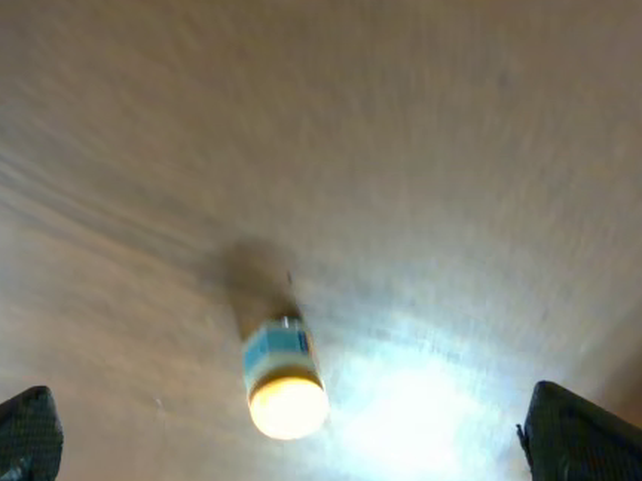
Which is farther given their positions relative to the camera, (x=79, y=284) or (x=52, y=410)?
(x=79, y=284)

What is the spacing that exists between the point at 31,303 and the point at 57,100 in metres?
0.11

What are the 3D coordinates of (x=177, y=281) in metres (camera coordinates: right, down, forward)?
(-0.078, 0.022, 0.259)

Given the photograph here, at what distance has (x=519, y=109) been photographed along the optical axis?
0.25 m

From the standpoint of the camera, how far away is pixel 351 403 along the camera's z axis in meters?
0.32

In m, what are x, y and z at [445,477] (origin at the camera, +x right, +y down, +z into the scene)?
(0.092, 0.177, 0.365)

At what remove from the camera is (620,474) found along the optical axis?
72mm

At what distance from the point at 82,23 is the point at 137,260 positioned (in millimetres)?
116

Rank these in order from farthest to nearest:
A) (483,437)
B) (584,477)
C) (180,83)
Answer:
(483,437) > (180,83) > (584,477)

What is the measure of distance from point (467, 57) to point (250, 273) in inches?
6.11

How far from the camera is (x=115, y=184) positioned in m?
0.23

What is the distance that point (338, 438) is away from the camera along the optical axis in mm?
330

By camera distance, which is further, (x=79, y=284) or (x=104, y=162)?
(x=79, y=284)

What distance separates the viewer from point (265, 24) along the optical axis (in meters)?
0.21

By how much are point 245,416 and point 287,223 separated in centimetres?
13.7

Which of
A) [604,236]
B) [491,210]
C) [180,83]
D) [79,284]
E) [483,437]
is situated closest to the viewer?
[180,83]

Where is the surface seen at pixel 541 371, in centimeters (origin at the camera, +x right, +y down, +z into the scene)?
(14.8, 8.9, 33.2)

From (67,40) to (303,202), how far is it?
0.13m

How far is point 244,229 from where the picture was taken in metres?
0.25

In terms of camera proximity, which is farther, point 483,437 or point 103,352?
point 483,437

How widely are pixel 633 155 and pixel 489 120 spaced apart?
3.51 inches

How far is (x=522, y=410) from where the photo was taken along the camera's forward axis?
34.5cm

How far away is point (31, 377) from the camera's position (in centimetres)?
27.2
